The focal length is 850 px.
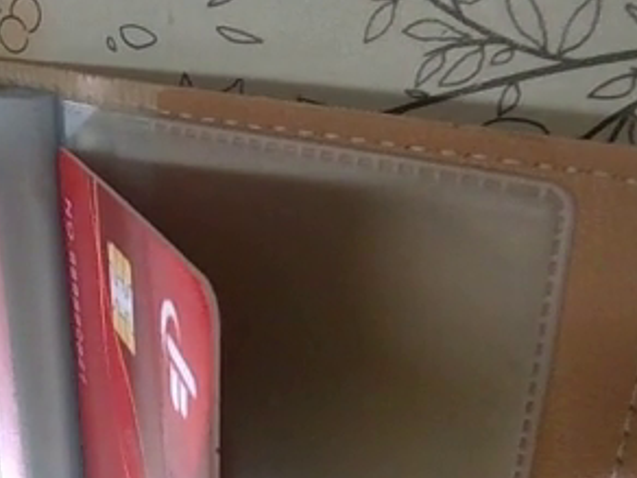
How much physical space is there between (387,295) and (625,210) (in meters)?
0.03

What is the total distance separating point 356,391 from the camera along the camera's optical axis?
10.1 centimetres

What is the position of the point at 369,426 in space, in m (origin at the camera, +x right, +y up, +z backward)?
(0.006, -0.022, -0.102)

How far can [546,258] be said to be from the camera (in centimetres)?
8.8

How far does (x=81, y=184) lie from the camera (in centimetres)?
10.7

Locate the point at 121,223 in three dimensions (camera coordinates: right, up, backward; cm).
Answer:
(-2.3, 0.2, -9.9)

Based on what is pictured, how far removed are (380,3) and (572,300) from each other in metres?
0.04

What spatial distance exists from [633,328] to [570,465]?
0.02m

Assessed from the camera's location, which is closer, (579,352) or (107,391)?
(579,352)

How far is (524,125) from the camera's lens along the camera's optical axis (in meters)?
0.09

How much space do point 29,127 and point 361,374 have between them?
5.2cm

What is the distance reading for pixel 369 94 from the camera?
0.10 m

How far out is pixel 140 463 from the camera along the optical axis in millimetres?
106

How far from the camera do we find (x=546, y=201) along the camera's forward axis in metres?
0.09

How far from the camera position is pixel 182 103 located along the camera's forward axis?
101 mm

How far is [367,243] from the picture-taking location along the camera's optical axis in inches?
3.75

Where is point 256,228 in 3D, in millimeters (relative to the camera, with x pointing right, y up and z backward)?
(-7, 1, -100)

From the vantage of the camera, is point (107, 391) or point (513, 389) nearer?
point (513, 389)
